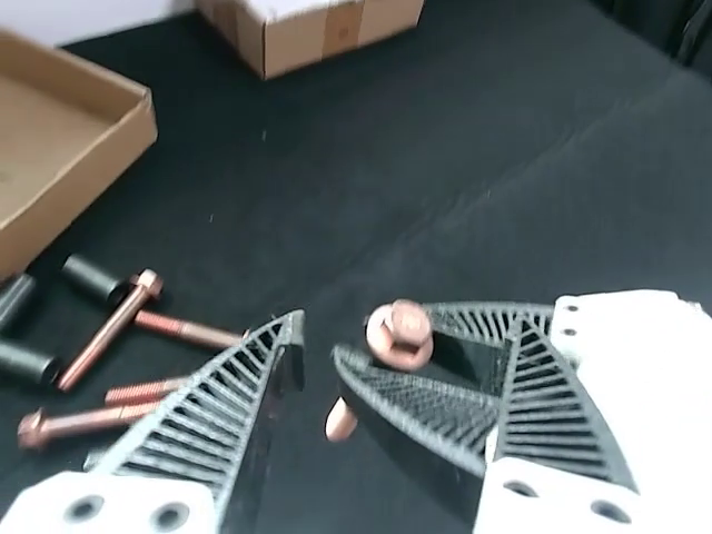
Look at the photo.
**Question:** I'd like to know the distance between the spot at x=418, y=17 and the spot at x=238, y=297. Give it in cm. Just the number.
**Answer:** 30.4

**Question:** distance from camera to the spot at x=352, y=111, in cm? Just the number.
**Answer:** 35.8

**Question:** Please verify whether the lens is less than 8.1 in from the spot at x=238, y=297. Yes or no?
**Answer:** no

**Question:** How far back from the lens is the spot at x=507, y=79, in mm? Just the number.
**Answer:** 393

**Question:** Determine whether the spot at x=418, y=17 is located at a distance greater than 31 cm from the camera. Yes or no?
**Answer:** yes

